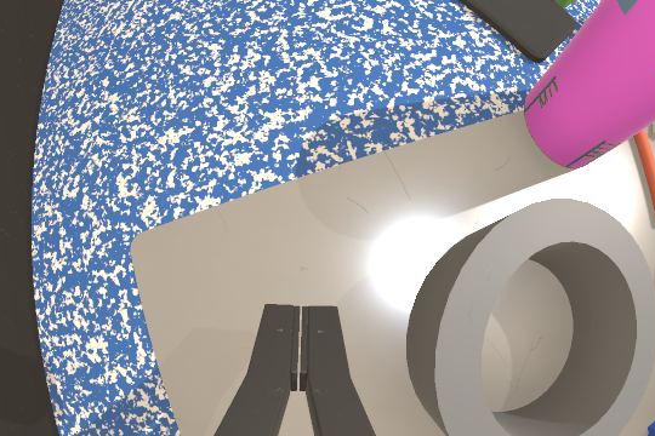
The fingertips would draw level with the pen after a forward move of 5.2 centimetres.
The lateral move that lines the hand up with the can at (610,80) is 11.7 centimetres to the right.
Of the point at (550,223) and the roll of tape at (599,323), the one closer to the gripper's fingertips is the point at (550,223).
